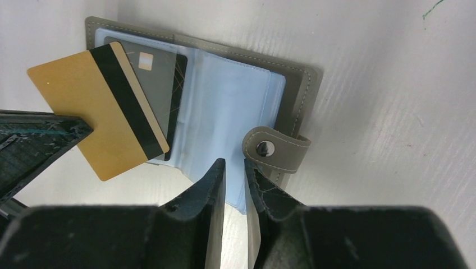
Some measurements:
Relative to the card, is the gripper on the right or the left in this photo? right
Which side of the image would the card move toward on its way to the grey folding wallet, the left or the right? right
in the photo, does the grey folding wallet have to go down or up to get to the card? up
